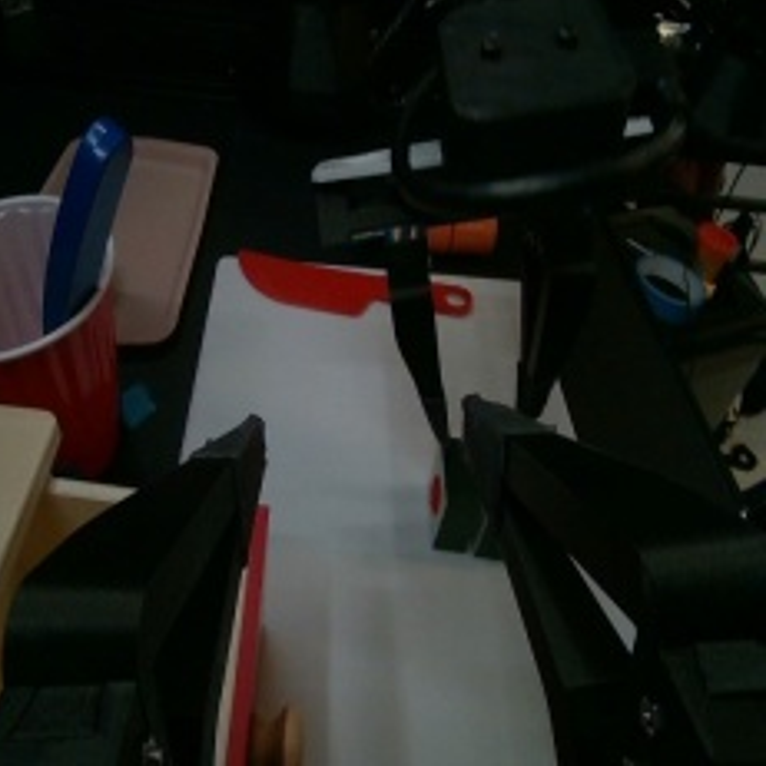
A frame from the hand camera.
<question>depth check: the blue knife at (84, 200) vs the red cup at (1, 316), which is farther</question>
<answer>That's the red cup.</answer>
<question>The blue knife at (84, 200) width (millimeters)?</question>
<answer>Roughly 22 millimeters.</answer>
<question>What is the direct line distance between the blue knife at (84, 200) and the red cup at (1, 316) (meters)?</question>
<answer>Somewhere around 0.131 meters.</answer>
